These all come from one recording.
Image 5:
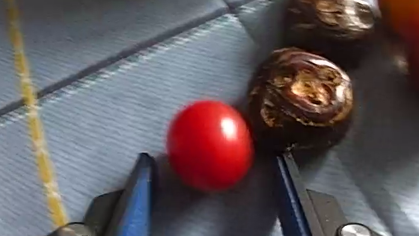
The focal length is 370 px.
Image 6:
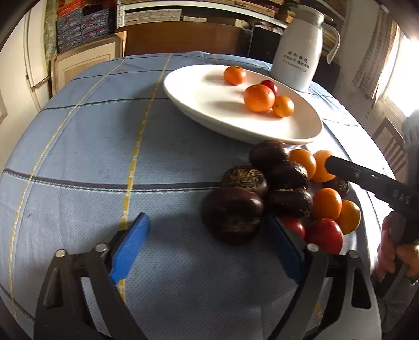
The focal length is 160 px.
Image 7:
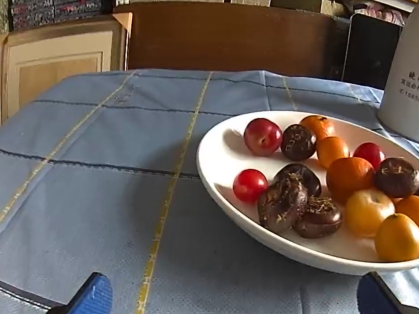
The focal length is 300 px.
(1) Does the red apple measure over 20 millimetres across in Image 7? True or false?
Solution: true
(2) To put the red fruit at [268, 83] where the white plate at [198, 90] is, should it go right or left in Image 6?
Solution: left
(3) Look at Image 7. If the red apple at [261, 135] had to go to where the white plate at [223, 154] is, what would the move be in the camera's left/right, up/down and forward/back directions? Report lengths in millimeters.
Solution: 39 millimetres left, then 20 millimetres down, then 9 millimetres back
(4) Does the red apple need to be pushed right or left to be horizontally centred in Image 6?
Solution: left
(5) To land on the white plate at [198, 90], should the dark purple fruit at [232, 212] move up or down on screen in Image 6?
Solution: up
